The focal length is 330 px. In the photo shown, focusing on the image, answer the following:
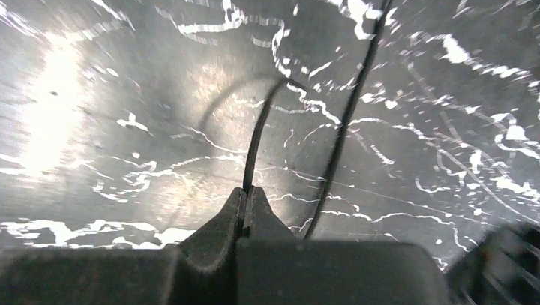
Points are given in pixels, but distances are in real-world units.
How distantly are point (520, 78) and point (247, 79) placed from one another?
0.809 feet

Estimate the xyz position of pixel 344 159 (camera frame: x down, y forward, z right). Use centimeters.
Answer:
(0.5, 24.9, 5.7)

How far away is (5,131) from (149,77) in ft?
0.274

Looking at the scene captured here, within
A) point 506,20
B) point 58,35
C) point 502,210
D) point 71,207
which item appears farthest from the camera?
point 502,210

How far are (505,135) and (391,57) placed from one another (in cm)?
14.8

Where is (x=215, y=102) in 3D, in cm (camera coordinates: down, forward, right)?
(-3.2, 20.9, -3.5)

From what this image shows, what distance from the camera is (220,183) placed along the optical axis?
223mm

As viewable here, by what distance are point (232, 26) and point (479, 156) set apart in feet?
0.803

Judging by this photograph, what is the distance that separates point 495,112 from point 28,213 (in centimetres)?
36.3

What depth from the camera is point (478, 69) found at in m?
0.269

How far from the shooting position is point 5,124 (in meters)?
0.175

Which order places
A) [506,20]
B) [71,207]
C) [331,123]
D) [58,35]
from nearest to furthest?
[58,35]
[71,207]
[331,123]
[506,20]

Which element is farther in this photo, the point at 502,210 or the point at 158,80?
the point at 502,210

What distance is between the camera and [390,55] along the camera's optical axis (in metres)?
0.241

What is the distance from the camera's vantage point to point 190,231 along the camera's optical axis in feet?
0.736

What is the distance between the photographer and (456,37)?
25.5 cm

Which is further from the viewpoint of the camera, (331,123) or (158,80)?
(331,123)

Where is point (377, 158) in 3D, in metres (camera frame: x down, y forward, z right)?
(0.005, 0.259, 0.085)

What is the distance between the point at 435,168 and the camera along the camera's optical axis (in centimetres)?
28.1

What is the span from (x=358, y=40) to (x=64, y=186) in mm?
214

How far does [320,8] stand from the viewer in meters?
0.216

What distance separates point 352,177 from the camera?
0.839ft

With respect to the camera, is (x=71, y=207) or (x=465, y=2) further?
(x=465, y=2)
